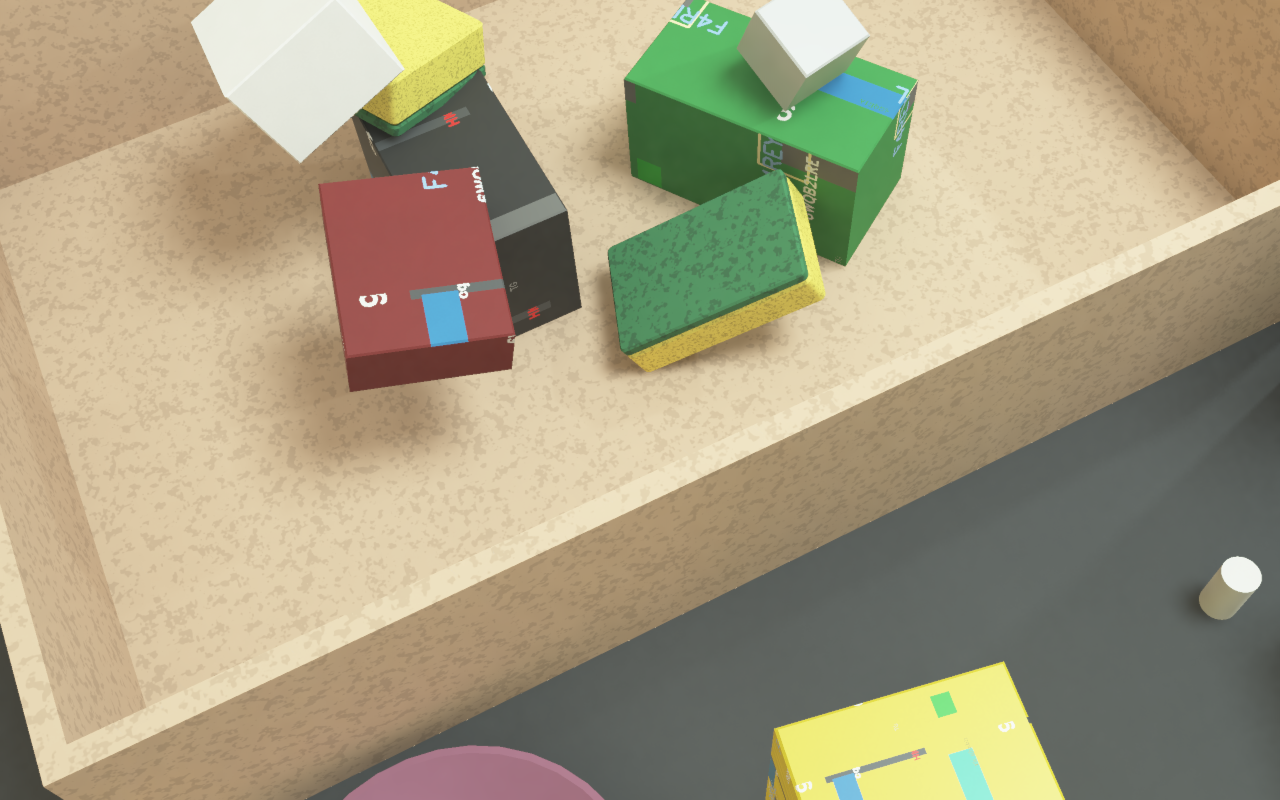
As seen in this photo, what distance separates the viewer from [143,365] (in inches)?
26.41

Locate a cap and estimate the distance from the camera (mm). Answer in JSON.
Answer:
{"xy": [1230, 588], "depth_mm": 556}

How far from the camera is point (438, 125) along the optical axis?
638 millimetres

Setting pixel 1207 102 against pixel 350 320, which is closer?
pixel 350 320

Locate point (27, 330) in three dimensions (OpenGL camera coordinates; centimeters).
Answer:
(-31.0, 3.5, -68.3)

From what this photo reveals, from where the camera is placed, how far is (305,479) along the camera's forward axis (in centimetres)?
63.3

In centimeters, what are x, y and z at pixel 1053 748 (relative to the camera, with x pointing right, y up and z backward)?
(17.0, -14.3, -55.5)

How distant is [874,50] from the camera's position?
75.7 centimetres

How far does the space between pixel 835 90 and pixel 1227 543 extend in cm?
27.3

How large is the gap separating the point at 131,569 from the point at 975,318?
416 mm

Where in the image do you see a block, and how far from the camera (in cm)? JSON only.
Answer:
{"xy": [801, 46], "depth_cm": 60.5}

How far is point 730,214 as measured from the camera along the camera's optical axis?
2.081 ft

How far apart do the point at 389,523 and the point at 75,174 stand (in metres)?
0.290

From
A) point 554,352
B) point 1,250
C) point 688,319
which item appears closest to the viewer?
point 688,319

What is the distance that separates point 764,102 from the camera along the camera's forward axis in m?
0.643

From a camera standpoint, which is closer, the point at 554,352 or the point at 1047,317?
the point at 1047,317

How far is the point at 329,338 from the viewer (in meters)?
0.674

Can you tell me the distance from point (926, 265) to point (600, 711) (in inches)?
10.95

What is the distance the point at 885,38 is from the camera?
0.761 m
